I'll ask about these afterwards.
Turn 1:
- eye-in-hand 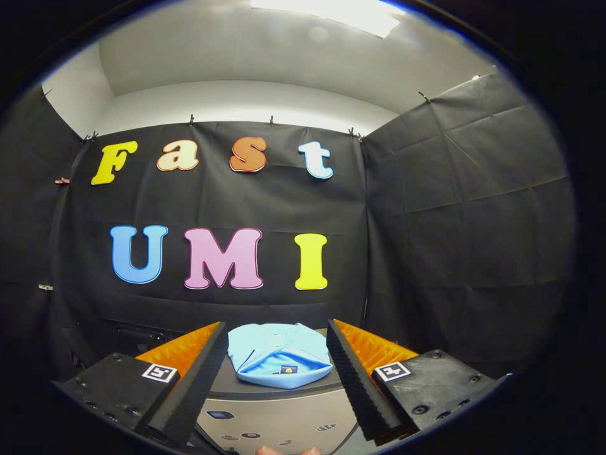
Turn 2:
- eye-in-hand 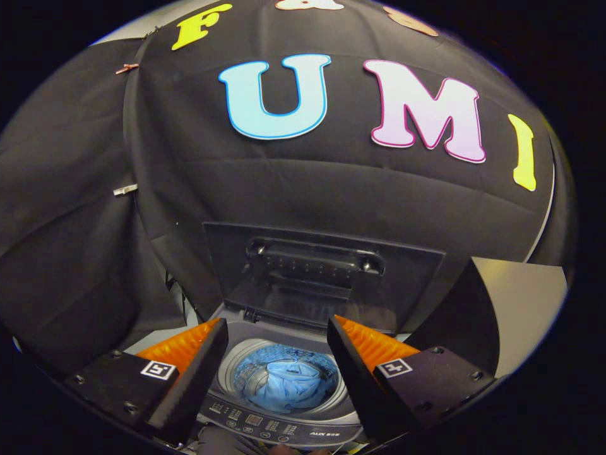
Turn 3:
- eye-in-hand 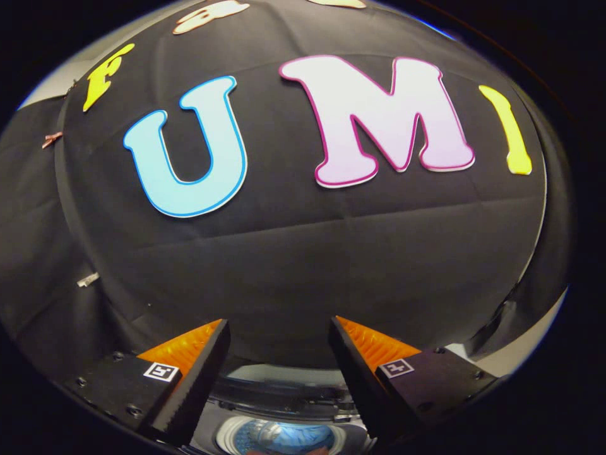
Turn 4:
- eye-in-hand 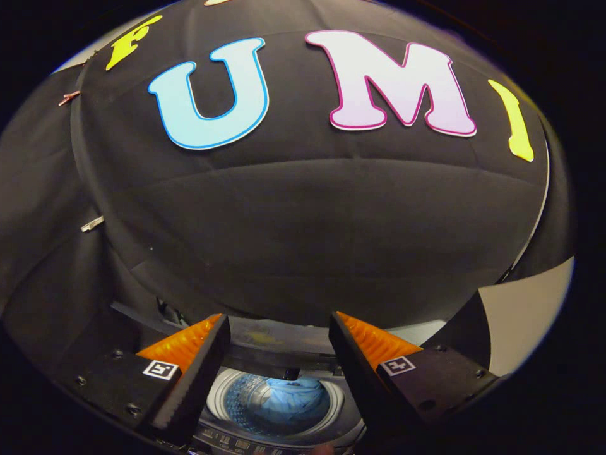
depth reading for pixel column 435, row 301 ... 58.7 cm
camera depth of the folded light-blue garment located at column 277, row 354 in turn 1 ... 31.2 cm
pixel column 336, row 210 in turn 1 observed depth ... 111.2 cm
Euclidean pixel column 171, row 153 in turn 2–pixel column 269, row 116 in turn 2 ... 40.0 cm
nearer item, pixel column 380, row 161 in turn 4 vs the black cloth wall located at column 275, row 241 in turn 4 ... Pixel column 380, row 161 in turn 4
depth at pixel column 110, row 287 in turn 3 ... 52.8 cm
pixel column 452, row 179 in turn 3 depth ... 34.8 cm
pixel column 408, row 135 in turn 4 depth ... 36.3 cm
